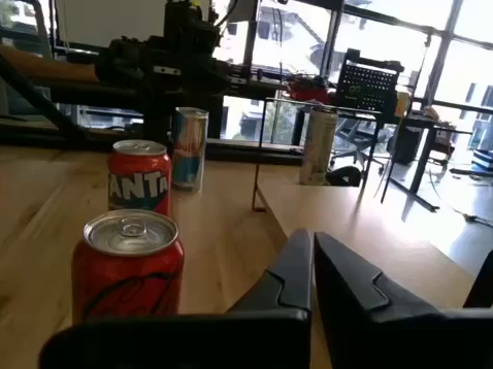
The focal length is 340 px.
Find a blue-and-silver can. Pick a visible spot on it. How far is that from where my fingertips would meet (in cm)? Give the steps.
Where the fingertips would meet: pixel (320, 243), depth ≈ 10.9 cm
Blue-and-silver can: pixel (191, 120), depth ≈ 52.4 cm
Ahead = object depth − fingertip depth = 52.4 − 10.9 = 41.5 cm
Right of the fingertips ≈ -16.2 cm
Down from the fingertips ≈ -12.3 cm
Distance = √(ahead² + right² + down²) = √(41.5² + (-16.2)² + (-12.3)²) = 46.2 cm
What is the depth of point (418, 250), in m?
0.423
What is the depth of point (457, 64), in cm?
428.4
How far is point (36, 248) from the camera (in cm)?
36.5
